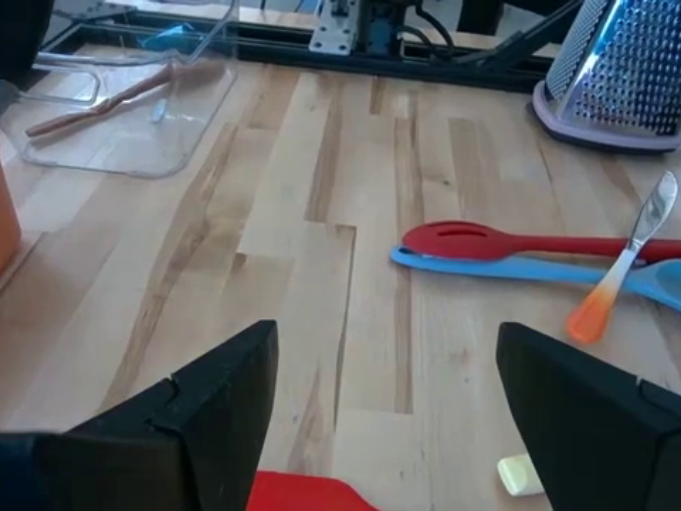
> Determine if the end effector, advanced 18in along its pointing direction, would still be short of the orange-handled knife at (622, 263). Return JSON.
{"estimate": false}
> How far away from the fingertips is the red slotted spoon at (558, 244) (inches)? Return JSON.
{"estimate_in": 11.5}
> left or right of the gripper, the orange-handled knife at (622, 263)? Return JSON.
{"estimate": "right"}
